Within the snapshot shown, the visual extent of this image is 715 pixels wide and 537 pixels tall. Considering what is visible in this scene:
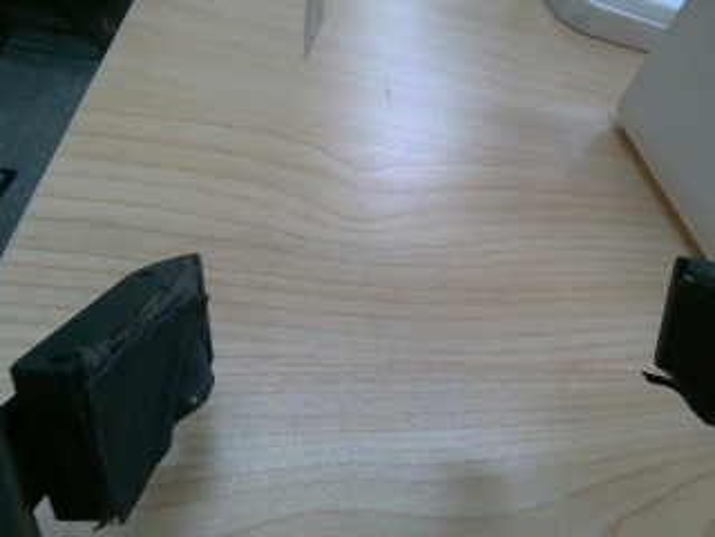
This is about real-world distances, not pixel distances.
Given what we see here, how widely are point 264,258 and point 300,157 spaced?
0.054m

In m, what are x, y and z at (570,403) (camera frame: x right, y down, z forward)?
(0.069, 0.044, 0.153)

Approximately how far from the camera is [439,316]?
0.534ft

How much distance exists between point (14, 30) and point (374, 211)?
1633 millimetres

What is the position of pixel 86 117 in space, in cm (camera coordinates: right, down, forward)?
(-9.9, -5.5, 18.3)

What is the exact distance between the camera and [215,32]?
0.237 m

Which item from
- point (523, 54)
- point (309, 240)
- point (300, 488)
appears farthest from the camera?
point (523, 54)

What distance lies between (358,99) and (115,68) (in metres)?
0.103

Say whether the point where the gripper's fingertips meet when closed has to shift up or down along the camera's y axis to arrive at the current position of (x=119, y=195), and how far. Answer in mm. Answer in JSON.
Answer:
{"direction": "up", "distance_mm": 32}

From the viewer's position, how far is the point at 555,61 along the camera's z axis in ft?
1.026

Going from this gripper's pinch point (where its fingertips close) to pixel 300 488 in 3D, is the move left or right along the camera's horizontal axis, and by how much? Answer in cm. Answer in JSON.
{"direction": "left", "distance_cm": 3.0}

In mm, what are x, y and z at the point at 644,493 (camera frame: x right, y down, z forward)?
(86, 67, 139)

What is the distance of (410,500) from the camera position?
0.407 ft

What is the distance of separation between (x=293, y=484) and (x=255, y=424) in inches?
0.72

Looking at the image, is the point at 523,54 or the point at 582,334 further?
the point at 523,54

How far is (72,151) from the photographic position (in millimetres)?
171

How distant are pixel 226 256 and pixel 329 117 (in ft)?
0.298

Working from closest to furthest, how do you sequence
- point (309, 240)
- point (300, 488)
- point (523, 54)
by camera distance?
1. point (300, 488)
2. point (309, 240)
3. point (523, 54)

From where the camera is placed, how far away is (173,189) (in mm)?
171

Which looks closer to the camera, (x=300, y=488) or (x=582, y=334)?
(x=300, y=488)

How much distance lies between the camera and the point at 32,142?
45.12 inches

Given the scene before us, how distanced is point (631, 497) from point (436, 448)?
6.1 centimetres

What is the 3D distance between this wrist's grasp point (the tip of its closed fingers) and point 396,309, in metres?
0.048

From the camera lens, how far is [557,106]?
274 millimetres

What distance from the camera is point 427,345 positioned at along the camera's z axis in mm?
155

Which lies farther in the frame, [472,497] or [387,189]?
[387,189]

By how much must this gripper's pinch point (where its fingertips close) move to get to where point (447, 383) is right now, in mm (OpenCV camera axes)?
(12, 28, 35)
